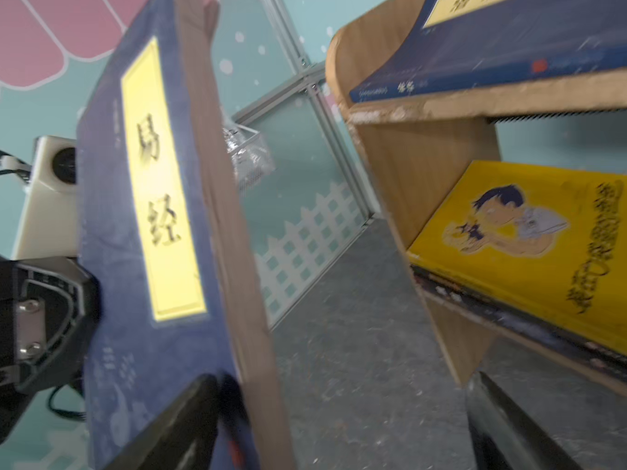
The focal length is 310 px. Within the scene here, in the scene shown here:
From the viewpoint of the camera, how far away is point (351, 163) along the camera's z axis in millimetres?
893

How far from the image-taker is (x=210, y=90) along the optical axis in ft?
0.356

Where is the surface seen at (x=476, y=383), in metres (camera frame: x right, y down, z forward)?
(0.047, 0.040, 0.087)

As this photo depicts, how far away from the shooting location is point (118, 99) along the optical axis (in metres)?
0.143

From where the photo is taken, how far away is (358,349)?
612mm

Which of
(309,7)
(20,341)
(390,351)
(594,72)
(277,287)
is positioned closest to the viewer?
(594,72)

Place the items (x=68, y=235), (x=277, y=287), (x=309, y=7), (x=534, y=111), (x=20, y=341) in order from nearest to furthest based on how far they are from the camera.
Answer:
1. (x=534, y=111)
2. (x=20, y=341)
3. (x=68, y=235)
4. (x=309, y=7)
5. (x=277, y=287)

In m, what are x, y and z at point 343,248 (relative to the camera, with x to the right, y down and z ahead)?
(0.092, 0.034, 0.895)

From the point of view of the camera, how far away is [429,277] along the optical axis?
0.321 meters

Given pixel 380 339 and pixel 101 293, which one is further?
pixel 380 339

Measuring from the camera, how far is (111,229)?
14.6cm

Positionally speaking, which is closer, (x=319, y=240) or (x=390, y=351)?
(x=390, y=351)

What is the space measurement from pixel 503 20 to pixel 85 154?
253mm

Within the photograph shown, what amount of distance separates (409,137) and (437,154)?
0.159 ft

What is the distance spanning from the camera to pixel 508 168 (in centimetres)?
32.0

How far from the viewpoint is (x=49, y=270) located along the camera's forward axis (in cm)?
17.5

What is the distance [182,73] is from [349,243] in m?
0.879

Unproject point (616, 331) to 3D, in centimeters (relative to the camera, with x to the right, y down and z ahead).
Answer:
(19.3, 5.8, 18.2)

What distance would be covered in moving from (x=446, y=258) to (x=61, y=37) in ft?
2.304

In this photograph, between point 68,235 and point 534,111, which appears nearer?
point 534,111

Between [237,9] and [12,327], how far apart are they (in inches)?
28.23

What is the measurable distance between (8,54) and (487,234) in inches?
29.35

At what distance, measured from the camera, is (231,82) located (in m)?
0.709
